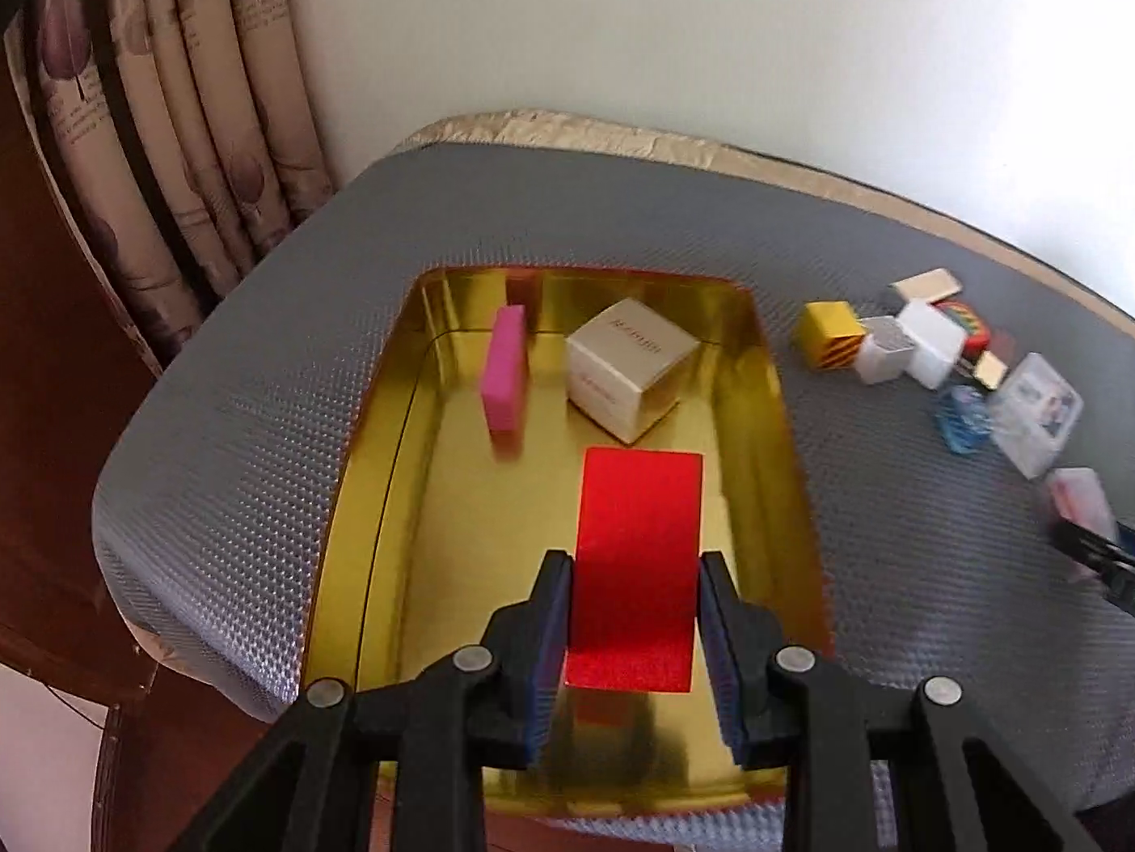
To be horizontally centred in the photo, the yellow block @ [827, 335] would need to move left.
Vertical direction in the photo, the yellow block @ [827, 335] to the red card @ [639, 510]: down.
Left/right direction to push the grey cover @ [217, 492] to the pink block @ [504, 382]: right.
From the camera's view, relative to the yellow block @ [827, 335], the red card @ [639, 510] is on the left.
toward the pink block @ [504, 382], the camera-relative depth direction for the red card @ [639, 510]: farther
